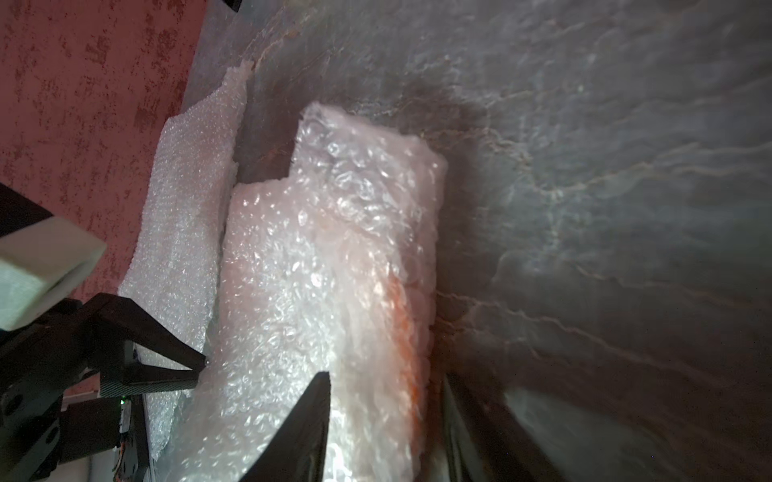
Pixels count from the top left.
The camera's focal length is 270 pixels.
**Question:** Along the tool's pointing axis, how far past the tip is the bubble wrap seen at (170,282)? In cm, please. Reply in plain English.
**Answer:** Measured along the approach axis, the fingertips are short of the bubble wrap seen at (170,282) by 19 cm.

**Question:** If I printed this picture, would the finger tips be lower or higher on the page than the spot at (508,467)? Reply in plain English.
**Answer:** In the picture, the finger tips appear higher than the spot at (508,467).

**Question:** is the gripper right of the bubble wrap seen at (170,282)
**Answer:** Yes

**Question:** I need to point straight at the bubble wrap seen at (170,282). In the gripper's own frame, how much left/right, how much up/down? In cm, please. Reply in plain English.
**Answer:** The alignment correction needed for the bubble wrap seen at (170,282) in the gripper frame is 25 cm to the left and 10 cm down.

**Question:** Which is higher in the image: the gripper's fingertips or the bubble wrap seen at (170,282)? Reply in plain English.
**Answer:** The bubble wrap seen at (170,282) is higher in the image.

